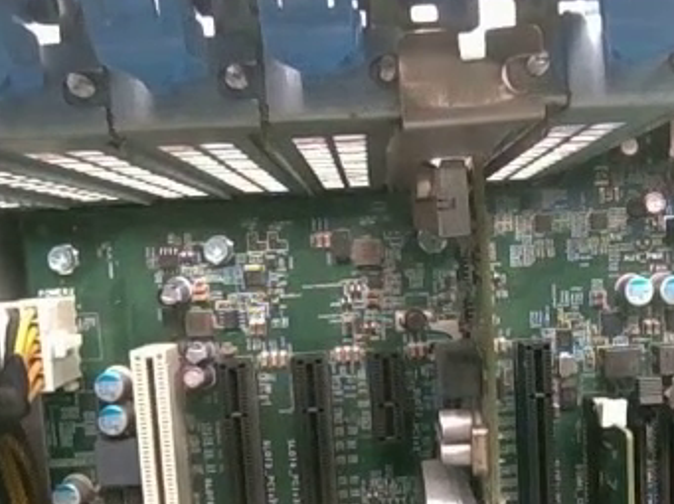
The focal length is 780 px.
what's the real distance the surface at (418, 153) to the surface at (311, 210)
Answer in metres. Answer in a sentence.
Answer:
The vector from the surface at (418, 153) to the surface at (311, 210) has a length of 0.083 m.
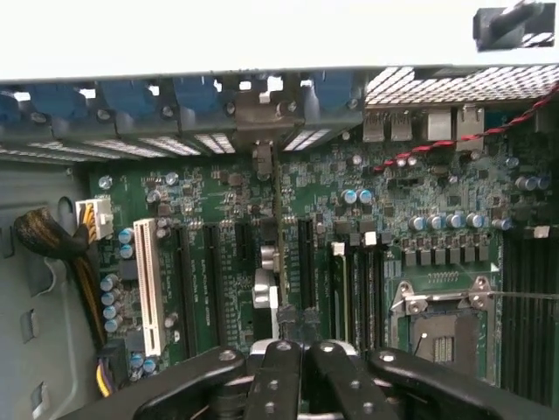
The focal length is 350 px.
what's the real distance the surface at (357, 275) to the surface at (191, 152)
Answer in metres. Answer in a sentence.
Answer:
The vector from the surface at (357, 275) to the surface at (191, 152) has a length of 0.133 m.
